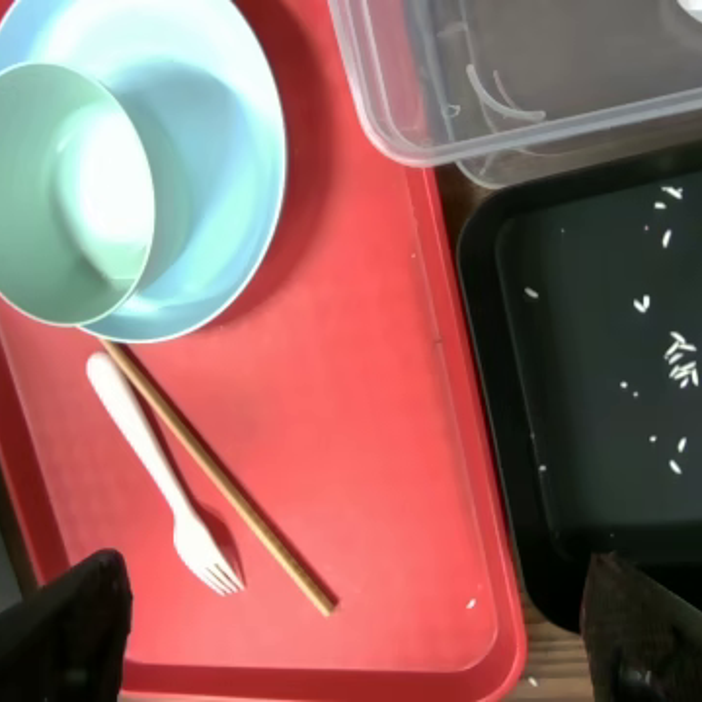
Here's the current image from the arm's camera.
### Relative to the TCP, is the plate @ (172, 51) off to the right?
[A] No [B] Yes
[A] No

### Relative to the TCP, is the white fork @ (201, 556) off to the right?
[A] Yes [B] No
[B] No

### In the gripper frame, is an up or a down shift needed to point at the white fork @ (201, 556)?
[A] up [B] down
[B] down

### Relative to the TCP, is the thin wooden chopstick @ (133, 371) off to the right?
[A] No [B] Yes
[A] No

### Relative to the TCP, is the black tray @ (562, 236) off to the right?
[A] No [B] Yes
[B] Yes

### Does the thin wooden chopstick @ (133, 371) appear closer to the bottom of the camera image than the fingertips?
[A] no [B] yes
[A] no

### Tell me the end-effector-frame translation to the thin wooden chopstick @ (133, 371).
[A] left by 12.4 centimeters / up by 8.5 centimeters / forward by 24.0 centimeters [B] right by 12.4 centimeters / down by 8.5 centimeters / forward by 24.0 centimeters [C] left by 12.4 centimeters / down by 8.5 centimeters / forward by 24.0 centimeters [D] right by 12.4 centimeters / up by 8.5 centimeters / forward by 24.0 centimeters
[C] left by 12.4 centimeters / down by 8.5 centimeters / forward by 24.0 centimeters

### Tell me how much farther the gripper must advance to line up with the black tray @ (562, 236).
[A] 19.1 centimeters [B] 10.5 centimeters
[A] 19.1 centimeters

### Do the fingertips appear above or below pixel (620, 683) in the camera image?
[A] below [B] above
[B] above

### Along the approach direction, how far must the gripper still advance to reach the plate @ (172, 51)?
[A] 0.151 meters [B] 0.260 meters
[B] 0.260 meters

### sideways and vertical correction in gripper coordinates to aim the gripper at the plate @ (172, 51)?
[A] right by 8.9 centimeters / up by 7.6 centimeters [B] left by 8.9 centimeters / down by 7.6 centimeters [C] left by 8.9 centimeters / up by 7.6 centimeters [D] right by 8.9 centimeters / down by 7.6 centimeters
[C] left by 8.9 centimeters / up by 7.6 centimeters

